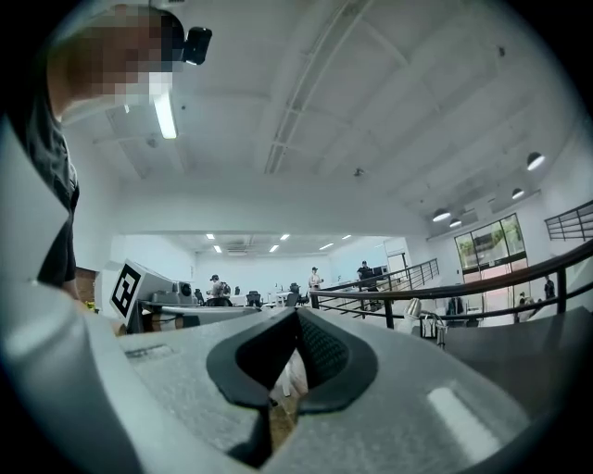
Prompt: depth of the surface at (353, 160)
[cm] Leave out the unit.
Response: 274.2

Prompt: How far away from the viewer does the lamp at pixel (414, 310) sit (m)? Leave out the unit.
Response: 0.321

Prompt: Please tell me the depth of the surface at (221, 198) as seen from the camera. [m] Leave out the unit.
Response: 2.211

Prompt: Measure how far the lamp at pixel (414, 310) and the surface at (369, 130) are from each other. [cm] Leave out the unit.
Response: 291.9

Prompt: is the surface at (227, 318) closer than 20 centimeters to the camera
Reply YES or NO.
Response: YES

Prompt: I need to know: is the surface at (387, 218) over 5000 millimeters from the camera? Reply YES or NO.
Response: NO

